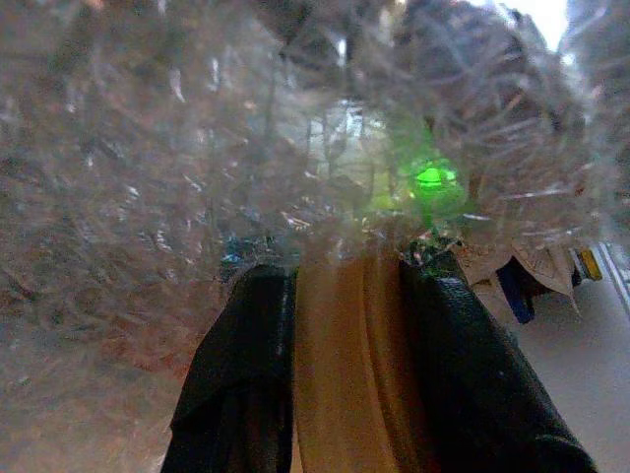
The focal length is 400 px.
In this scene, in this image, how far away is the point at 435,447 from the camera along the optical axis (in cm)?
6.3

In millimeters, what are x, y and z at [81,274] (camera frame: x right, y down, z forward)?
(-59, 10, 98)

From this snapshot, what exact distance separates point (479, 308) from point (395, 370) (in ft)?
0.059

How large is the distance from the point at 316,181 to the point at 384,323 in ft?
0.105

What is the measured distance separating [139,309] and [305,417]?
6.1cm

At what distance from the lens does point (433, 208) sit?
78 mm

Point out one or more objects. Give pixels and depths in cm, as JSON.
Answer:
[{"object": "tan tub", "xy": [339, 385], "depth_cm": 7.0}]

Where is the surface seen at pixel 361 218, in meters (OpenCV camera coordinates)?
(0.009, -0.003, 0.082)

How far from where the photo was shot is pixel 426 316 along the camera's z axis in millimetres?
67

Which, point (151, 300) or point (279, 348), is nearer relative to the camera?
point (279, 348)

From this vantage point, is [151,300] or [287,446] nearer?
[287,446]

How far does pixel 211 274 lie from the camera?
94 millimetres

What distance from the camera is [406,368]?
0.070m

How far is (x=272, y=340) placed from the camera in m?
0.066

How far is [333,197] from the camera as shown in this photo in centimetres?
8.4

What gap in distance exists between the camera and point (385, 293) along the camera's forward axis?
7.5 cm
